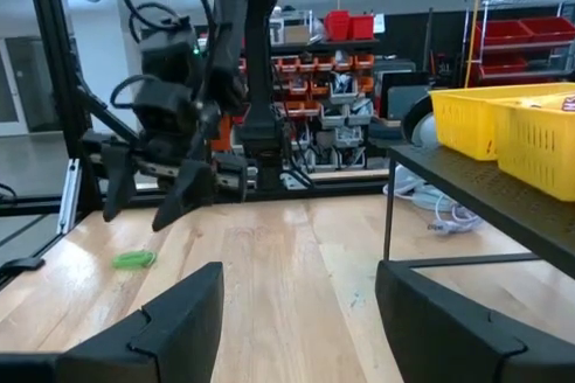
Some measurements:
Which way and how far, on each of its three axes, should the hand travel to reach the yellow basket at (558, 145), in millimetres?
171 right, 14 up, 133 forward
